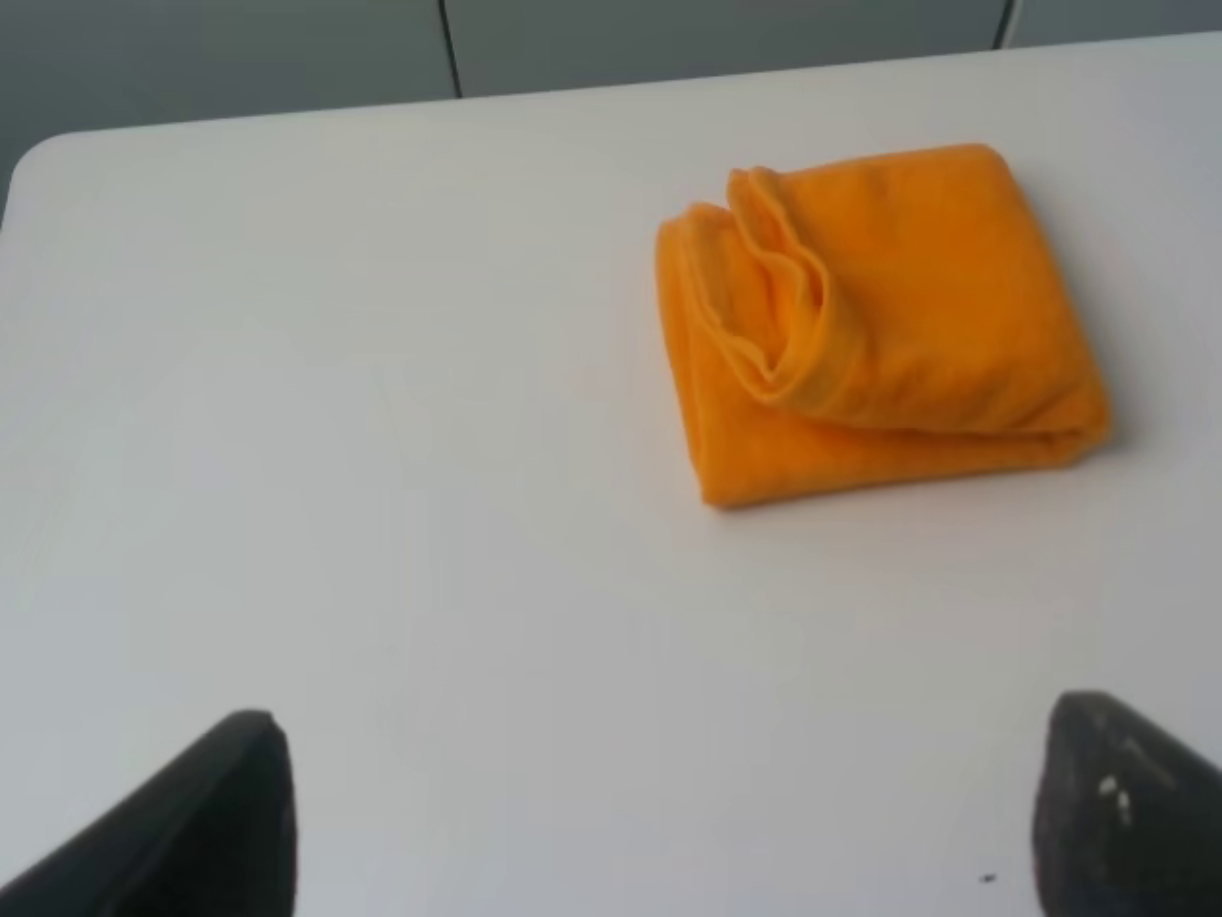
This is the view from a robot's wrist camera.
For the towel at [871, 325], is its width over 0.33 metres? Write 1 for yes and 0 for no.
0
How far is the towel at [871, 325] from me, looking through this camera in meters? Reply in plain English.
0.500 metres from the camera.
